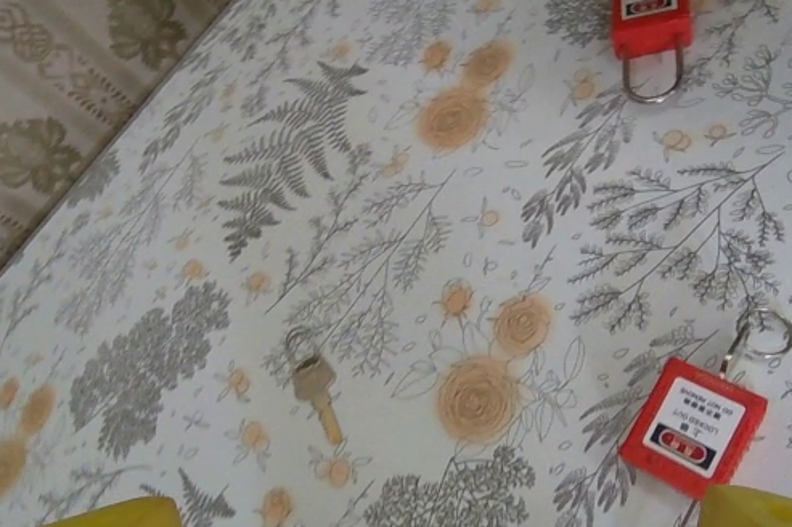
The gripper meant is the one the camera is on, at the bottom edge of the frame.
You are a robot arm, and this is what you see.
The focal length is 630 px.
Question: In the approach direction, what's the distance between the fingertips and the key located at (314, 383) (m)?
Answer: 0.210

Question: How much lateral travel brings the tool tip in line with the key located at (314, 383) (m)? Positive means right.
Answer: -0.061

